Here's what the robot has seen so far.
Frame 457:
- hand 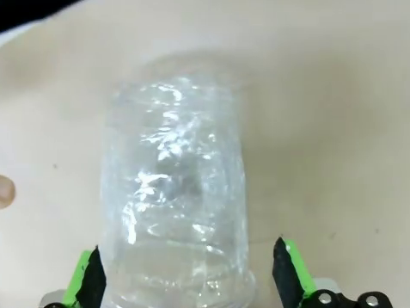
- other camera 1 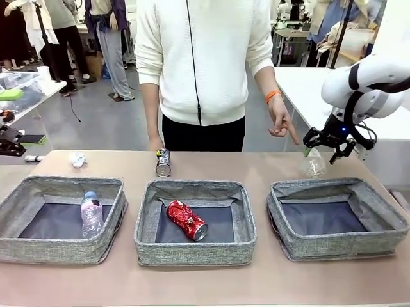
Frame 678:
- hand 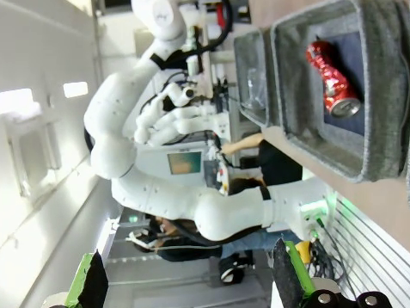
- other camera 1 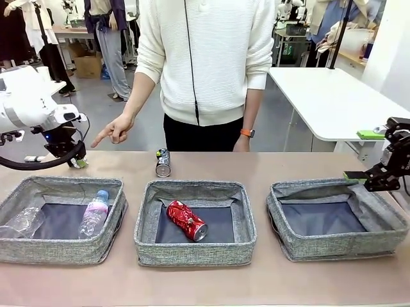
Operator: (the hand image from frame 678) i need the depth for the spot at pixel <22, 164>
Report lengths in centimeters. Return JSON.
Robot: {"estimate_cm": 253.5}
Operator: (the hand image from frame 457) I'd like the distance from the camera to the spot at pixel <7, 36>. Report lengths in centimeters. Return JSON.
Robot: {"estimate_cm": 17.7}
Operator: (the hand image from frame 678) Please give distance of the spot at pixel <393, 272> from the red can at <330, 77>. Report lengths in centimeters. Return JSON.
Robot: {"estimate_cm": 43.7}
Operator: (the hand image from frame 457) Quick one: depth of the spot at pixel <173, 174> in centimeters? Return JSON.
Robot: {"estimate_cm": 19.1}
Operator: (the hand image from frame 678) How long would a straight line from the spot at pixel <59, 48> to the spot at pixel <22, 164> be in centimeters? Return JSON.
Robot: {"estimate_cm": 187.0}
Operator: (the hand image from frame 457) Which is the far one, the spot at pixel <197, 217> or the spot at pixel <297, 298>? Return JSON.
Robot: {"estimate": "spot at pixel <197, 217>"}
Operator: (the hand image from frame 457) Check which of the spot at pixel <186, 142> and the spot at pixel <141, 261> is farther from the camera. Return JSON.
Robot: {"estimate": "spot at pixel <141, 261>"}
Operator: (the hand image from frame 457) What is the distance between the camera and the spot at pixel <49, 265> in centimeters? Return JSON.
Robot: {"estimate_cm": 23.7}
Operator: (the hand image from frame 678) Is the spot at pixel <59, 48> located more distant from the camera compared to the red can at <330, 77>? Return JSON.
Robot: {"estimate": true}
